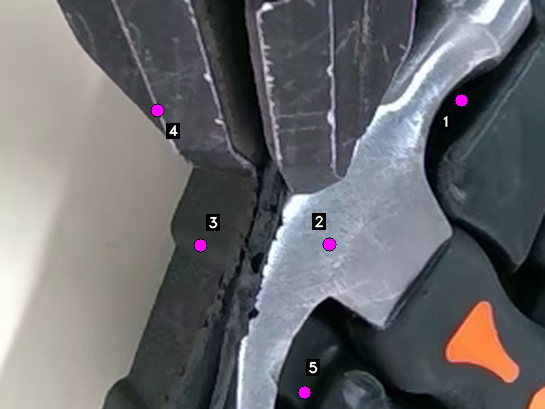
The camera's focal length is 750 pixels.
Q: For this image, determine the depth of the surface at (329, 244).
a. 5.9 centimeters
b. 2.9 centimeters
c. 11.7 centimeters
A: c. 11.7 centimeters
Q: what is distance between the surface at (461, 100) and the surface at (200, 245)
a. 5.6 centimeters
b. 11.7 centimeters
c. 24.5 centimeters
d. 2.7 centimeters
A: a. 5.6 centimeters
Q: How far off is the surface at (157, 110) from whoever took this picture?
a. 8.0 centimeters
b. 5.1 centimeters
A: a. 8.0 centimeters
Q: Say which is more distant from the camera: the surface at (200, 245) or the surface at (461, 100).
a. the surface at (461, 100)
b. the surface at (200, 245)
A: a. the surface at (461, 100)
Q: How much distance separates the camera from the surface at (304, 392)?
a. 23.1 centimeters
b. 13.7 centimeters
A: b. 13.7 centimeters
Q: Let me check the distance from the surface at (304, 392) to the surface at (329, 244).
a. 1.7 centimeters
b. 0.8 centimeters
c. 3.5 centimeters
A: c. 3.5 centimeters
